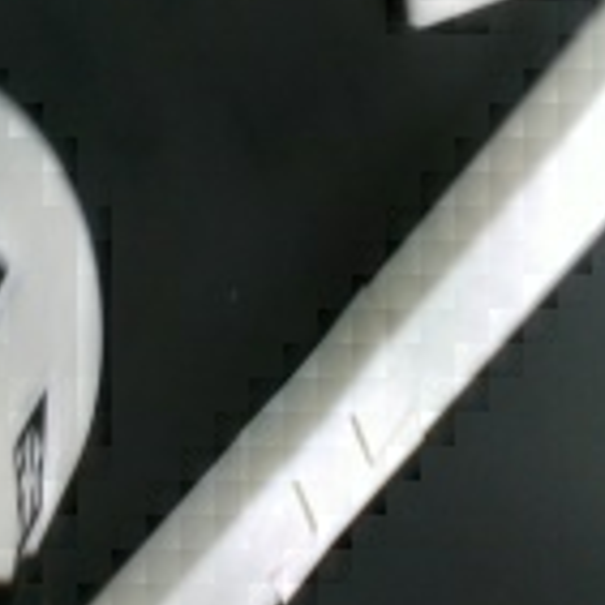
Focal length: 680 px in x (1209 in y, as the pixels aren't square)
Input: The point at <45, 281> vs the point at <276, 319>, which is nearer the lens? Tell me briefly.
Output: The point at <45, 281>, I think.
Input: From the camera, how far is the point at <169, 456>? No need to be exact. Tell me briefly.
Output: 22 cm or so.
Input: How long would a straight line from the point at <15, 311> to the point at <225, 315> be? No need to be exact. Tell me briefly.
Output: 7 cm or so.
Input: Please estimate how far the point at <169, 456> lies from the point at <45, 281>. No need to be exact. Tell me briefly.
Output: Around 6 cm.
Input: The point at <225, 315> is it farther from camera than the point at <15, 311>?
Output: Yes.
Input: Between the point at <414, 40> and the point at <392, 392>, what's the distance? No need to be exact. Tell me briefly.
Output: Somewhere around 6 cm.
